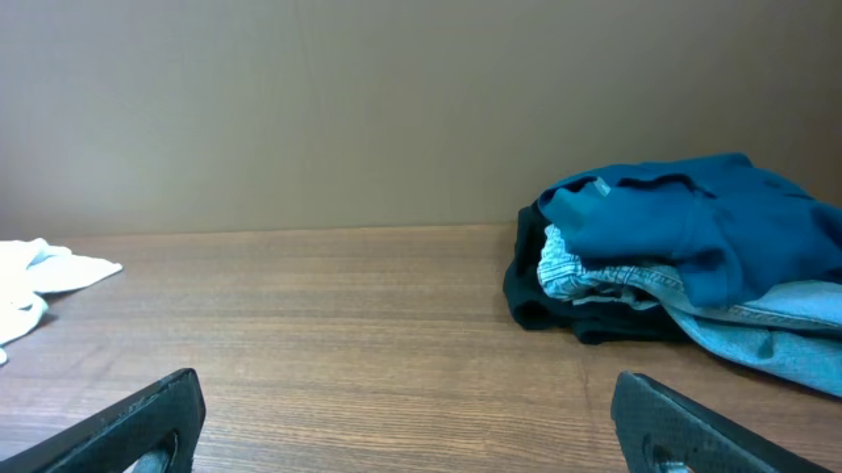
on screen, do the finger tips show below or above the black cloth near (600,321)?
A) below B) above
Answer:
A)
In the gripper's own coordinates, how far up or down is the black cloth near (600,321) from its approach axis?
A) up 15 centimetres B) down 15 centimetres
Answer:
B)
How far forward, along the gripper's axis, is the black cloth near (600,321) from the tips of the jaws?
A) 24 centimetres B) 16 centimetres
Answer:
A)
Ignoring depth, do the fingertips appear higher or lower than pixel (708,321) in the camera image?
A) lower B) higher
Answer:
A)
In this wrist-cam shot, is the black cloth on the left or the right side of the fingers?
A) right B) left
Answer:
A)
